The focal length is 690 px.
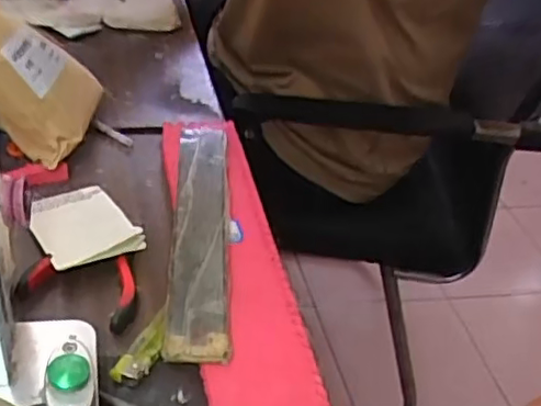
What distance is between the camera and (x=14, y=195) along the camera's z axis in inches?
12.47

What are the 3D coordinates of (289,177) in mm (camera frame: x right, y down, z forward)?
(22, -32, 872)

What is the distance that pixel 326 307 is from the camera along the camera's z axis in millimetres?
1395

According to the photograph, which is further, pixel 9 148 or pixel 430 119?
pixel 430 119

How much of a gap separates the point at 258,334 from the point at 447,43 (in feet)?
1.679

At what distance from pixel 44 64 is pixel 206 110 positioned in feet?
0.581

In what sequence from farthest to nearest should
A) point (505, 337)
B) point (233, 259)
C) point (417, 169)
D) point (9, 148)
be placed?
point (505, 337)
point (417, 169)
point (9, 148)
point (233, 259)

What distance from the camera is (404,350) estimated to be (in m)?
1.086

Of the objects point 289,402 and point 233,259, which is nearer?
point 289,402

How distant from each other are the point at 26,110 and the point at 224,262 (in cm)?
20.8

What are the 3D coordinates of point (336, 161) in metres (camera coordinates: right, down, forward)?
(0.081, -0.051, 0.886)

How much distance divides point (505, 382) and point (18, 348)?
1.287m

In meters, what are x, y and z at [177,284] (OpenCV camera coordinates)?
(-0.066, 0.057, 0.481)

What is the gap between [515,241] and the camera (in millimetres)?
1654

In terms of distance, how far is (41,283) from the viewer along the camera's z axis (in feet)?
1.558

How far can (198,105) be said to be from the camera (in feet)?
2.286

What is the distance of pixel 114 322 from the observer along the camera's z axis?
45.6 centimetres

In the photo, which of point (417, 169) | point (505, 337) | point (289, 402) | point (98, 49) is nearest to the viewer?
point (289, 402)

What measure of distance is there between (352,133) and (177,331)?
462 millimetres

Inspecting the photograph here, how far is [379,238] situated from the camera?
0.956 metres

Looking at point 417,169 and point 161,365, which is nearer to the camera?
point 161,365

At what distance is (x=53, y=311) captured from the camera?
47.1cm

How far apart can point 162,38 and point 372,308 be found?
0.783m
